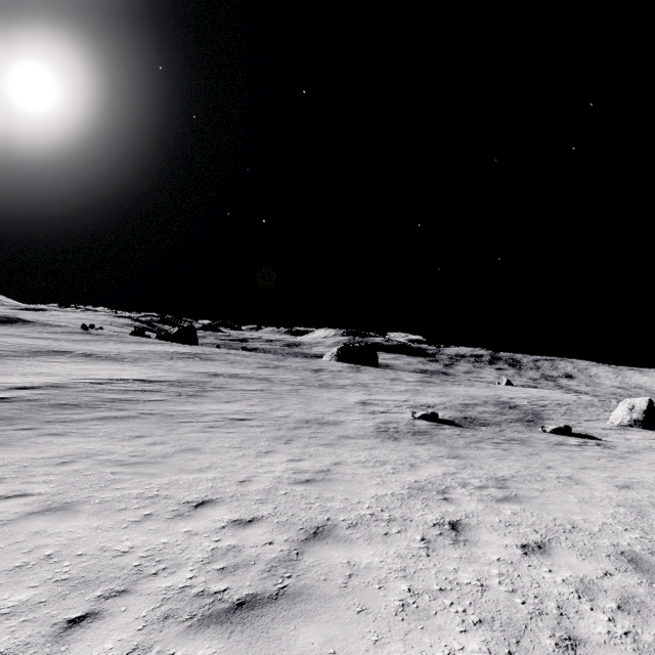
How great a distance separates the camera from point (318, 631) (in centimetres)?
278

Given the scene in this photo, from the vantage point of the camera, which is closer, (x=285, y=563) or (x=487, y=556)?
(x=285, y=563)

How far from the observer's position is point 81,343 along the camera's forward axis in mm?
51812

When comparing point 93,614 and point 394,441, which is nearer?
point 93,614

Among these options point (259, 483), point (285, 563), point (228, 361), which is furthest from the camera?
point (228, 361)

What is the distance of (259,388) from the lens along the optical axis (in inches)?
1011

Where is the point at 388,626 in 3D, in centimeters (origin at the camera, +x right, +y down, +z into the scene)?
(53, 262, 286)

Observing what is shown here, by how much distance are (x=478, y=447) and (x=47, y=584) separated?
512 inches

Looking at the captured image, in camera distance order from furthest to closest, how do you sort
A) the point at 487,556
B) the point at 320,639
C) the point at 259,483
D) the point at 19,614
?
the point at 259,483, the point at 487,556, the point at 19,614, the point at 320,639

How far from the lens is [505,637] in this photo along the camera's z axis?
2793mm

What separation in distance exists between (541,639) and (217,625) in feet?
9.10

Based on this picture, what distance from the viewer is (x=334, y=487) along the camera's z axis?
6.78 m

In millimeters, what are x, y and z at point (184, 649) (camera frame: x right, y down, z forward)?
(-1113, 2509, 2553)

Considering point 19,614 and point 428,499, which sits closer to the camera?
point 19,614

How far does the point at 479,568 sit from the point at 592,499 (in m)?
4.84

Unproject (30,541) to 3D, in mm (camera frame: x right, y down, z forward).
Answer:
(-3723, 2685, 4102)

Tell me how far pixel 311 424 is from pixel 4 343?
47.0 meters

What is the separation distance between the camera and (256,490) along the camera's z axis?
6.35m

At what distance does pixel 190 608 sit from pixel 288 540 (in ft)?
5.30

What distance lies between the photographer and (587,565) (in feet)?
13.4

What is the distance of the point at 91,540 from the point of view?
420cm

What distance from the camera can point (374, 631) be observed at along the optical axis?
9.18 feet

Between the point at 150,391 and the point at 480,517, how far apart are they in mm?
19092
